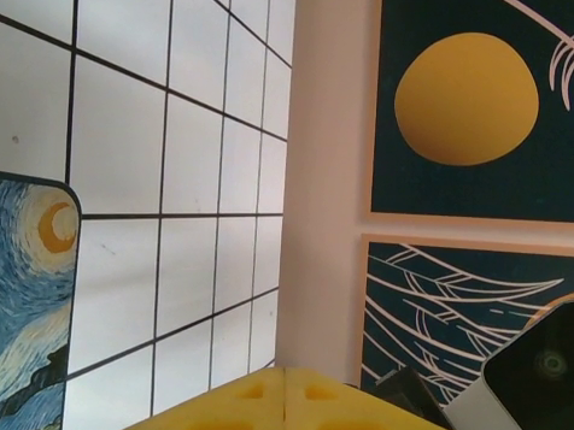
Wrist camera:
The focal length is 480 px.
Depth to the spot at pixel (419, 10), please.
65.5 centimetres

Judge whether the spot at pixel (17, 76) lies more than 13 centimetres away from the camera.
Yes

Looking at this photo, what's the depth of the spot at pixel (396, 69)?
66.3 centimetres

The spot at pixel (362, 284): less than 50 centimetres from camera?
No

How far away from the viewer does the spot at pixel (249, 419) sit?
7.0 centimetres

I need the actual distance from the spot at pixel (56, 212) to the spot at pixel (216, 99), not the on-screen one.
29.4 centimetres

